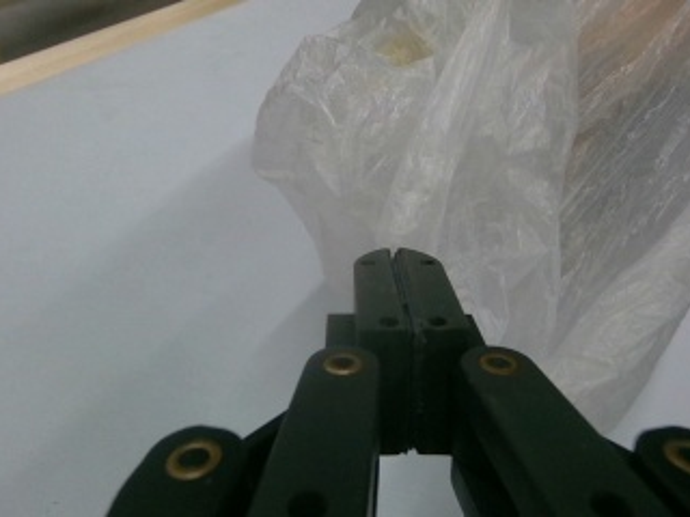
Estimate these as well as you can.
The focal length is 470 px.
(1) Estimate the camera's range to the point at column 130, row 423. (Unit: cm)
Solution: About 18.9 cm.
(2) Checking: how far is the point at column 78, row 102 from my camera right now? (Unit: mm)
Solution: I'd estimate 306 mm.
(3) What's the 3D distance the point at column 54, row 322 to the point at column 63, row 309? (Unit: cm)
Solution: My estimate is 0.7 cm.
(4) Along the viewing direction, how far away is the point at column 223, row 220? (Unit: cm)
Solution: I'd say 25.4 cm.
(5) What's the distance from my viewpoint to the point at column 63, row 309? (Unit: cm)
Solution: 21.7 cm, roughly.
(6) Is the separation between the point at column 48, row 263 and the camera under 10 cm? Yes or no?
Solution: No.
